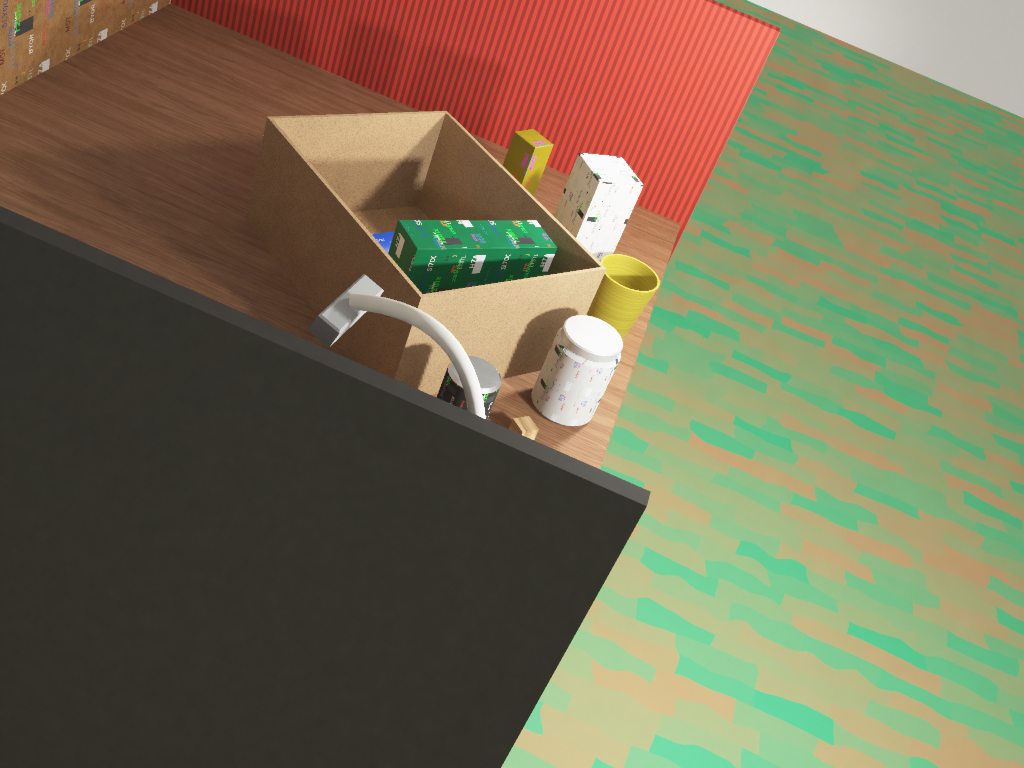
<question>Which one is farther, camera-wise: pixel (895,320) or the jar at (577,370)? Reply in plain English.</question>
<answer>Of pixel (895,320) and the jar at (577,370), the one sitting further away is pixel (895,320).</answer>
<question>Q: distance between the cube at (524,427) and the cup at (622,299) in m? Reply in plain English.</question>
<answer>The distance from the cube at (524,427) to the cup at (622,299) is 0.29 metres.</answer>
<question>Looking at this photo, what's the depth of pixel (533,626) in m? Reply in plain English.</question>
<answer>In camera coordinates, pixel (533,626) has a depth of 1.06 metres.</answer>
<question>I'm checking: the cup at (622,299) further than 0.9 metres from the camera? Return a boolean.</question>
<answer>true</answer>
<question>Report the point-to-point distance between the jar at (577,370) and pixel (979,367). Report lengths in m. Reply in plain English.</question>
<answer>Going straight from the jar at (577,370) to pixel (979,367) covers 2.40 metres.</answer>
